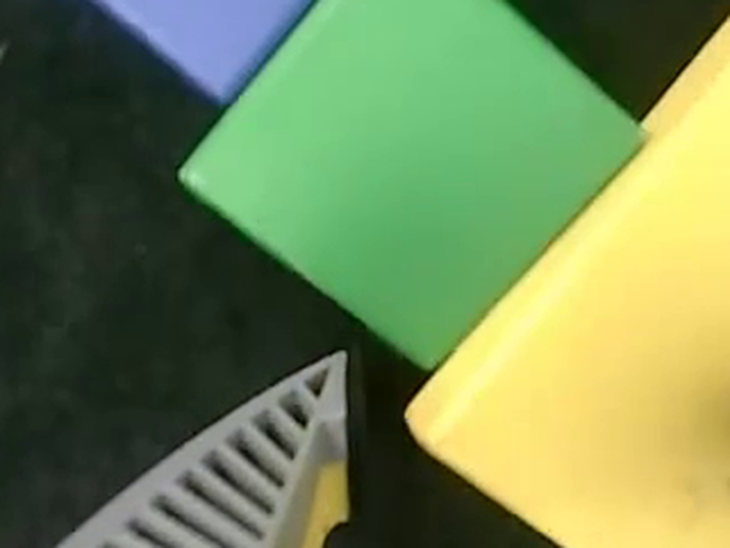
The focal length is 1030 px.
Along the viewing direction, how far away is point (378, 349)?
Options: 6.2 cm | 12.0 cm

12.0 cm

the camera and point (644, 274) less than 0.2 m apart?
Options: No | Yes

Yes

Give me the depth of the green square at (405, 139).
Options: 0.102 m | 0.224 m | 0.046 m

0.102 m

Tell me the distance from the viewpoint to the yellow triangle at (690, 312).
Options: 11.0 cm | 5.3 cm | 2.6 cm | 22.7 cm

11.0 cm

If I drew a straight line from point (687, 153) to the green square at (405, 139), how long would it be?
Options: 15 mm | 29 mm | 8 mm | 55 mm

29 mm

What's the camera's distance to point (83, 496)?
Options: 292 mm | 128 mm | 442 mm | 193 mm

128 mm

